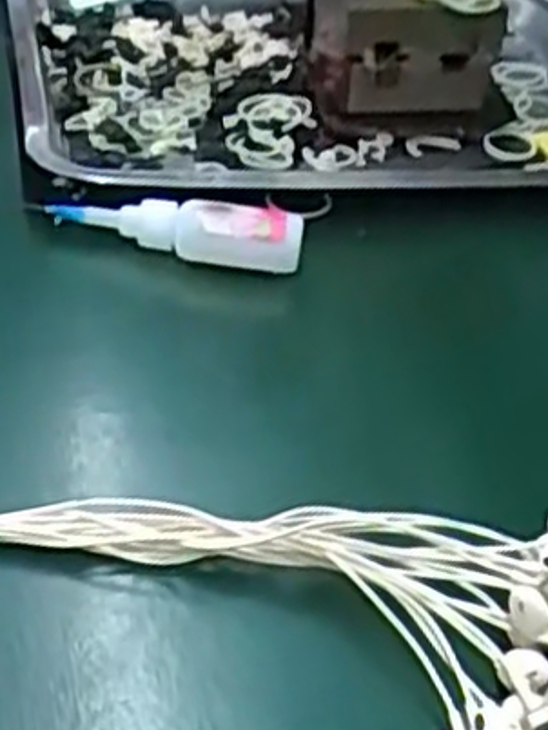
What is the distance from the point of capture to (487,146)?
2.218ft

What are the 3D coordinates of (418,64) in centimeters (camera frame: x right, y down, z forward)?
(7.6, -15.7, 65.2)

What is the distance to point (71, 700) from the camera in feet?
1.179

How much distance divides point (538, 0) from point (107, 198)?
0.384m

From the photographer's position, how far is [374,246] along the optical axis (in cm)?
59.2

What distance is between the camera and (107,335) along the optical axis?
0.551 meters

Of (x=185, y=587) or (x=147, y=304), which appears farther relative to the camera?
(x=147, y=304)

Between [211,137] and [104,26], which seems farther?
[104,26]

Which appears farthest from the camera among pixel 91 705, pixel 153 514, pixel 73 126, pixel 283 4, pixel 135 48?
pixel 283 4

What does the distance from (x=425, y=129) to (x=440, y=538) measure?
1.075 feet

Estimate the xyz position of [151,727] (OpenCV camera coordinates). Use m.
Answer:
(-0.037, 0.110, 0.354)

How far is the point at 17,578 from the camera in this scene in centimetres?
40.2

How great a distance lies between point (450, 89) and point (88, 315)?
0.245m

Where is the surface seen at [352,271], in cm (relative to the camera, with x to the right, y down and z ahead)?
(3.8, -4.4, 58.1)

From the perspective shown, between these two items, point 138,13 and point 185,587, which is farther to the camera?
point 138,13

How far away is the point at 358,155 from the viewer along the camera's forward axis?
0.657 m

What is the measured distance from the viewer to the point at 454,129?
26.53 inches

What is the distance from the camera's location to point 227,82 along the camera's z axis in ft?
2.319

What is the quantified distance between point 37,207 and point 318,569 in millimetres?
246

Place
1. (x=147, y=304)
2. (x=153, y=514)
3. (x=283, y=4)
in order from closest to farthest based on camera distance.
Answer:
(x=153, y=514) < (x=147, y=304) < (x=283, y=4)

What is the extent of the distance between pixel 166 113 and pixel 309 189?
11.2 cm

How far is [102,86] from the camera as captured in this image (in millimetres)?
686

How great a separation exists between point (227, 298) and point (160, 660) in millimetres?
229
